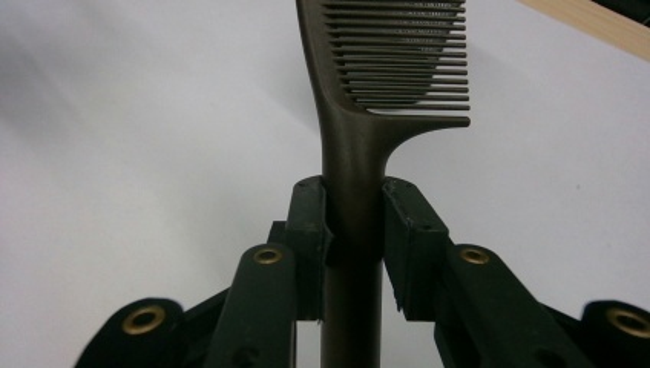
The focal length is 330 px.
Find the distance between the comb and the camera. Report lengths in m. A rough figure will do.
~0.08 m
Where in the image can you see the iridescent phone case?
Not found
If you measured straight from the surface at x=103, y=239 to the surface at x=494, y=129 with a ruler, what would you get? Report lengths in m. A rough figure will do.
~0.28 m
